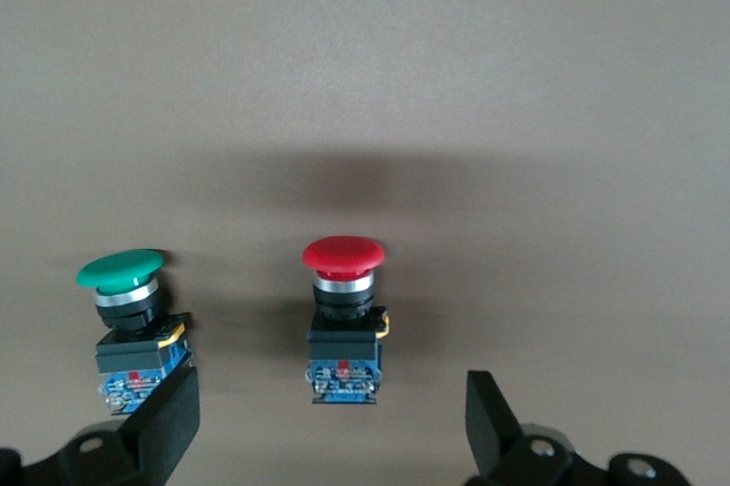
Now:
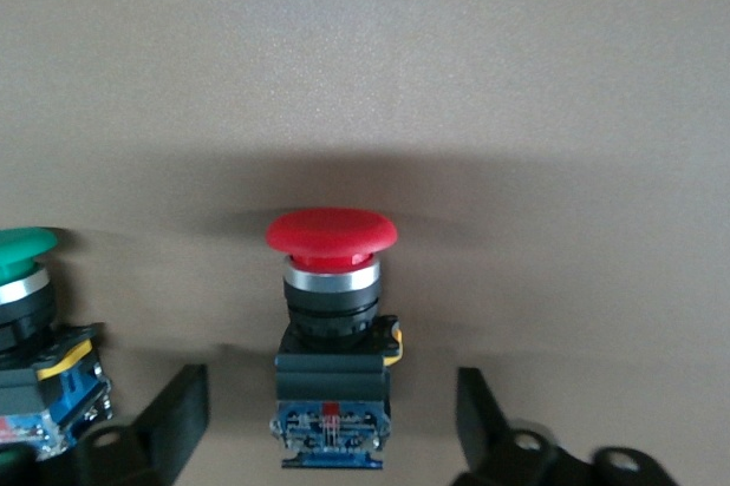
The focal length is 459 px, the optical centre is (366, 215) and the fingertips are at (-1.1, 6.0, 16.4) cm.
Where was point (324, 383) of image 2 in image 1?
[339, 348]
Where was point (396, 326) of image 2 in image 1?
[385, 313]
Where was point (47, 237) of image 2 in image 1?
[158, 258]
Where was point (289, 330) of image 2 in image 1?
[316, 316]
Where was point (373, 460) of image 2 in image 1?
[370, 398]
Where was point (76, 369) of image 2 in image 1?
[176, 342]
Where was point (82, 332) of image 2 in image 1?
[178, 318]
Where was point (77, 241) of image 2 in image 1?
[173, 258]
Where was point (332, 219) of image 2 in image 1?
[343, 247]
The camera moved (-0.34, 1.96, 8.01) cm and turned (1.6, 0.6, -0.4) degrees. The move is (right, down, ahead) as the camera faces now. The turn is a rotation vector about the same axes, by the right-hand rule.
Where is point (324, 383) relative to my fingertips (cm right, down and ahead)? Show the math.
Same point in image 1: (339, 348)
Lens distortion: small
Without the rotation = (339, 348) rotated by (-1.6, -0.6, 0.4) degrees = (333, 362)
Disparity in y = 362 - 383 = -21 px
Pixels from centre = 362 - 215 = 147 px
Depth = (focal length · move down - pixels from centre · move ahead) / disparity = (459 · 1.96 - 147 · 8.01) / (-21) = (899.64 - 1177.47) / (-21) = -277.83 / (-21) = 13.2 cm
Right of the camera = (x - centre x) · depth / focal length = (324 - 366) · 13.2 / 459 = -1.2 cm
Down from the camera = (y - centre y) · depth / focal length = (383 - 215) · 13.2 / 459 = 4.8 cm
Offset = (right, down, depth) - fingertips = (-1.2, 4.8, 13.2) - (-1.1, 6.0, 16.4) = (-0.1, -1.2, -3.2) cm
If I closed now, would that point be between the fingertips? maybe
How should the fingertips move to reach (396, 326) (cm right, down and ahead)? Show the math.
Same point in image 1: (385, 313)
Lens distortion: small, but the point shifts too little to triangulate reliably
Depth ≈ 15.4 cm
Right of the camera = (x - centre x) · depth / focal length = (396 - 366) · 15.4 / 459 = 1.0 cm
Down from the camera = (y - centre y) · depth / focal length = (326 - 215) · 15.4 / 459 = 3.7 cm
Offset = (right, down, depth) - fingertips = (1.0, 3.7, 15.4) - (-1.1, 6.0, 16.4) = (2.1, -2.3, -1.0) cm
If I closed now, would that point be between the fingertips? no
